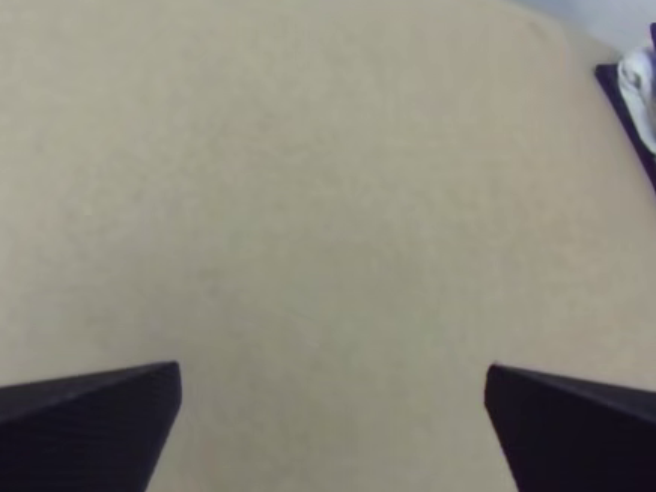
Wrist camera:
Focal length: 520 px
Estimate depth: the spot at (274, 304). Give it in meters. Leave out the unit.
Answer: 0.272
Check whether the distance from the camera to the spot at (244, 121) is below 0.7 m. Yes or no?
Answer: yes
